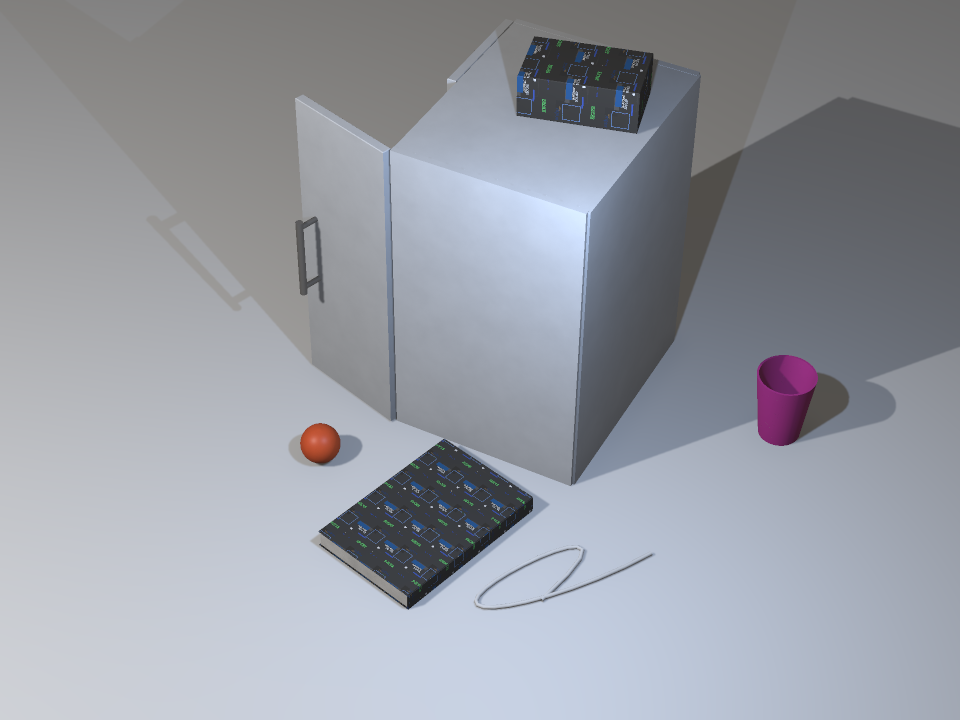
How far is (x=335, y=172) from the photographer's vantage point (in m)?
2.611

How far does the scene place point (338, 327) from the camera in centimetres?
280.3

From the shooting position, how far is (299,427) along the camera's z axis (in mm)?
2816

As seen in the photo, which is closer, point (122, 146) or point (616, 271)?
point (616, 271)

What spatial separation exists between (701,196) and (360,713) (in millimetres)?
1185

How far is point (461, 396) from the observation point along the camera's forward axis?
272.9 centimetres

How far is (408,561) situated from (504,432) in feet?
0.831

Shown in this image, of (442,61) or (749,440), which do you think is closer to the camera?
(749,440)

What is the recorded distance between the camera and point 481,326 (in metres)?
2.625

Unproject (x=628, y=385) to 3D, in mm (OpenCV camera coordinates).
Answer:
(214, 37, 2818)

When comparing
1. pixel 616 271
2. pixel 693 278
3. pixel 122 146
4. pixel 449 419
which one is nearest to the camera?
pixel 616 271

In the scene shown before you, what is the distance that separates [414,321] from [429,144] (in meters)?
0.278

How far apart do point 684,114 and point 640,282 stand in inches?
9.44

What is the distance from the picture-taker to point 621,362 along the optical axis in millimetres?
2748

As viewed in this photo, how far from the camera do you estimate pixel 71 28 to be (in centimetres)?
359.5

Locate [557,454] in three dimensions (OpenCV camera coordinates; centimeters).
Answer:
(10.7, 13.1, 270.6)

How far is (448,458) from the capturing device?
8.968 ft
